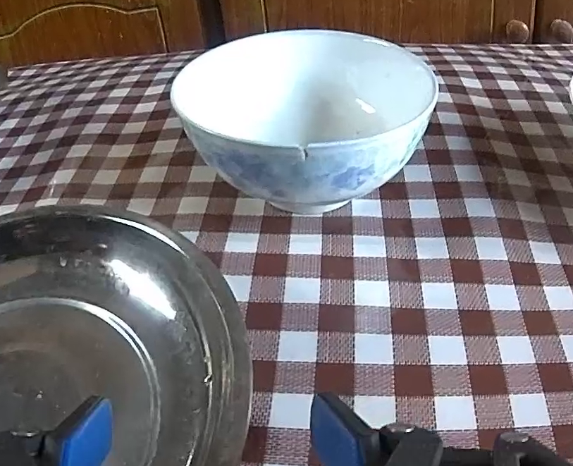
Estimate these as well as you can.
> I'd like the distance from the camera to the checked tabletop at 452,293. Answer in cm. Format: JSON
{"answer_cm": 22.3}
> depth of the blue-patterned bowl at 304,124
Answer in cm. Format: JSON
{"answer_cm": 29.7}
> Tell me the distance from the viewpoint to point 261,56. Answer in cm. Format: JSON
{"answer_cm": 28.7}
